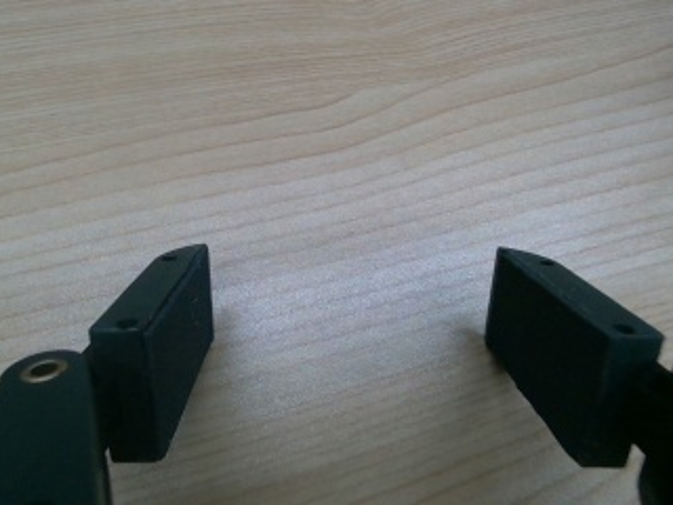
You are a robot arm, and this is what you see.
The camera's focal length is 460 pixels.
lens-to-spot at (394, 207) distance ... 5.2 inches.
lens-to-spot at (181, 392) distance ... 3.0 inches.
lens-to-spot at (564, 81) distance ... 6.3 inches.
lens-to-spot at (402, 188) distance ... 5.3 inches.
lens-to-spot at (99, 47) distance ... 6.1 inches.
lens-to-spot at (613, 38) distance ... 6.8 inches.
